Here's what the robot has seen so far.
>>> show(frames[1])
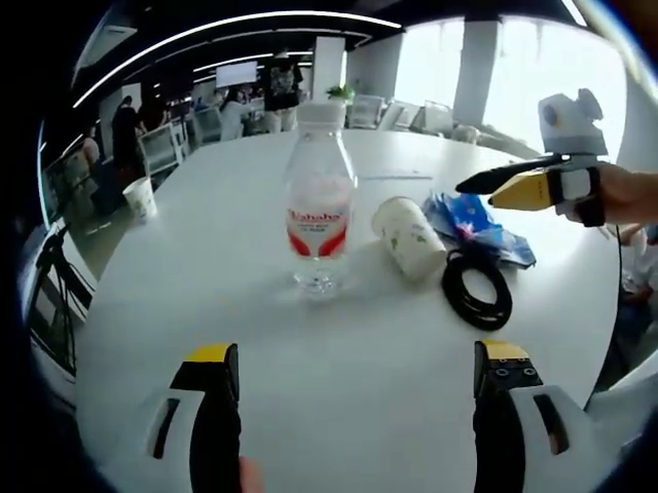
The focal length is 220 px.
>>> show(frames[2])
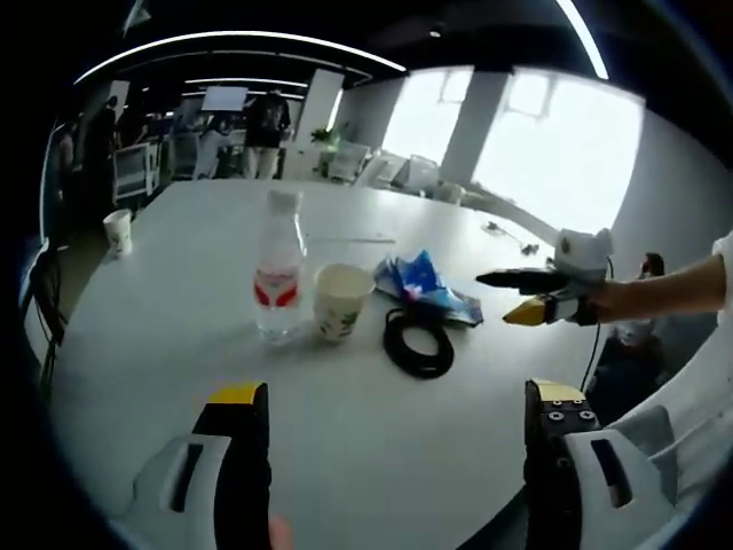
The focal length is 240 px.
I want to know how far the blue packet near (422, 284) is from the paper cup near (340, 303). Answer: 20.8 centimeters.
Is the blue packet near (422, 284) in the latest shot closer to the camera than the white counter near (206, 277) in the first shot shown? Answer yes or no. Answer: No.
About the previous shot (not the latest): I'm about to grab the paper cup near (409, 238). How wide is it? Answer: 5.7 centimeters.
